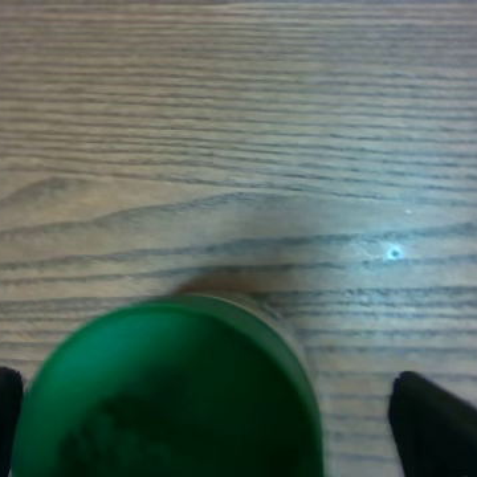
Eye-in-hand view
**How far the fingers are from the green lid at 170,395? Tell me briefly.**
From the fingertips, the distance to the green lid at 170,395 comes to 1.7 centimetres.

